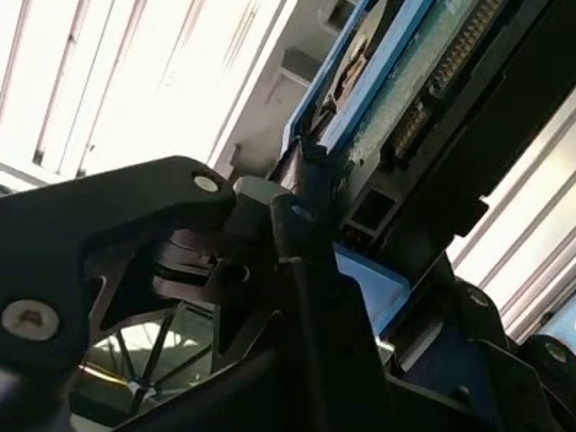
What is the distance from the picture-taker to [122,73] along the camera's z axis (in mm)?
496

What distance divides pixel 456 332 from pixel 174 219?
0.058 metres

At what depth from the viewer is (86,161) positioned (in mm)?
544

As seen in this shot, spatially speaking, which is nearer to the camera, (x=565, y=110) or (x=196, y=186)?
(x=196, y=186)

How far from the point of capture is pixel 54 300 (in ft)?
0.240

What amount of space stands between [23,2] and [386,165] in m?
0.447

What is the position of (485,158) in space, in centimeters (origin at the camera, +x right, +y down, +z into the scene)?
(4.1, -1.2, 11.8)

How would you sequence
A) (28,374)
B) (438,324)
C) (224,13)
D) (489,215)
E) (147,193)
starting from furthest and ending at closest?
(489,215)
(224,13)
(438,324)
(147,193)
(28,374)

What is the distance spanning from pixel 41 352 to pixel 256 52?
439 mm

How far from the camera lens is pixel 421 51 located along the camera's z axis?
5.10 inches

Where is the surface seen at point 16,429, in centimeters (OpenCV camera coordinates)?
(-3.1, 2.4, 6.6)

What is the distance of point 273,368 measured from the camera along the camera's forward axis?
3.26 inches

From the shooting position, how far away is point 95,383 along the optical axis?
1.703 m

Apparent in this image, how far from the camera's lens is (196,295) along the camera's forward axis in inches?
4.32

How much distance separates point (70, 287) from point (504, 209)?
51.2cm

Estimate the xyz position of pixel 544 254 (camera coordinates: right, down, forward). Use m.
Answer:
(0.254, 0.038, 0.553)

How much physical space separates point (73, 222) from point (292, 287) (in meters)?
0.034

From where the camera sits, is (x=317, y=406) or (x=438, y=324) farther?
(x=438, y=324)

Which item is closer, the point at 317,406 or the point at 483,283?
the point at 317,406

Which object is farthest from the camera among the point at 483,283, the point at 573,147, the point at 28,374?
the point at 483,283

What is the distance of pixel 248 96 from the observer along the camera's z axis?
0.492m

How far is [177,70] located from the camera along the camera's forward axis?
19.36 inches

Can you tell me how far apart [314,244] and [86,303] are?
44 millimetres
